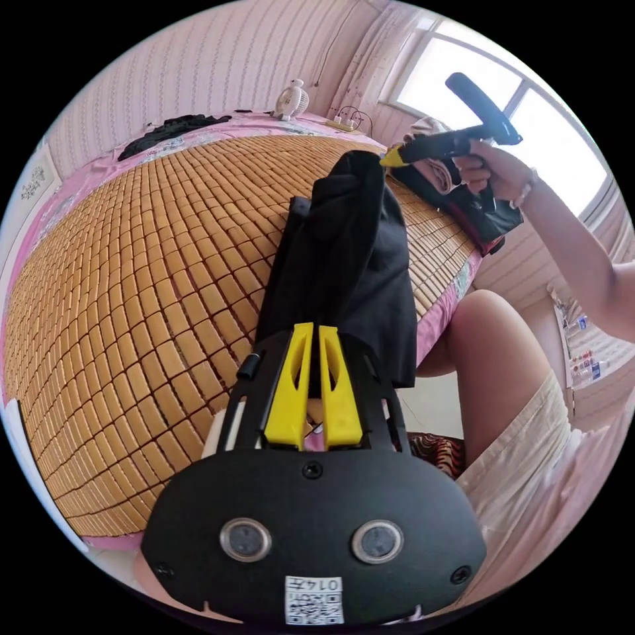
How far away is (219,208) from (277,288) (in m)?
0.210

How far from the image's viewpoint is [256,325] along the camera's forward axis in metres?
0.193

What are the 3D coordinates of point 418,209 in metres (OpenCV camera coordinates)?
(0.294, -0.337, 0.446)

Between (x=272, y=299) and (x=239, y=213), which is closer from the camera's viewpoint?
(x=272, y=299)

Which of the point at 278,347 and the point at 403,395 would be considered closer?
the point at 278,347

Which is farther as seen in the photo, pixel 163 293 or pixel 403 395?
pixel 403 395

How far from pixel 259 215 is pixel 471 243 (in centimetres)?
67.8

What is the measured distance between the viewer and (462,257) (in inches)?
16.03

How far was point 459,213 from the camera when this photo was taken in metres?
0.472

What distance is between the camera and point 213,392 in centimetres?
15.3

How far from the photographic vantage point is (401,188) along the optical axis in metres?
0.486

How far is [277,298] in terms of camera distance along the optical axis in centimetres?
19.3

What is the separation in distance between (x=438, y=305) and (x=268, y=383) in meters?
0.324

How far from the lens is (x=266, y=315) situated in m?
0.193

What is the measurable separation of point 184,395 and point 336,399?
0.156 meters

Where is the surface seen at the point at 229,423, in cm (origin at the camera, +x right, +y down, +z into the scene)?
(-3.5, 3.9, 6.2)

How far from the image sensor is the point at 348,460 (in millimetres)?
47
